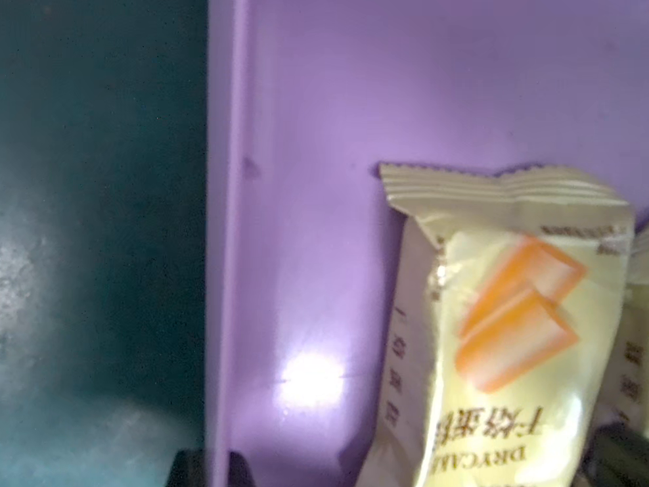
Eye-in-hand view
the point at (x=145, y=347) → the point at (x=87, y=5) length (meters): 0.072
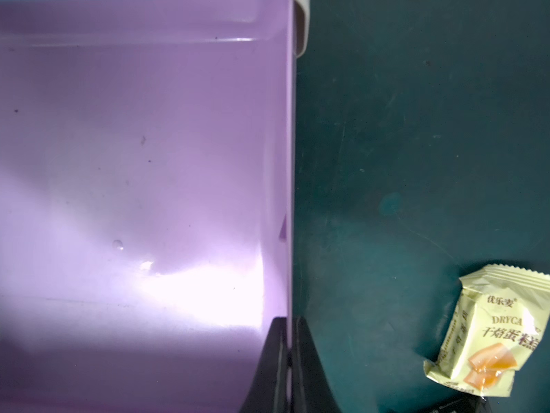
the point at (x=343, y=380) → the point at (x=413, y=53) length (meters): 0.200
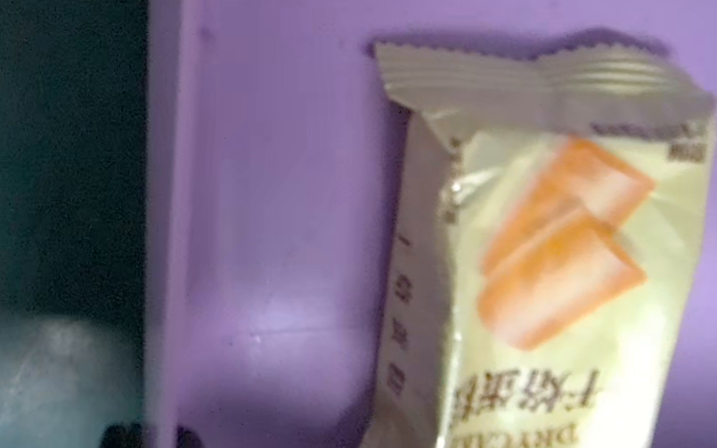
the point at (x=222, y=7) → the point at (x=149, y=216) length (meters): 0.035
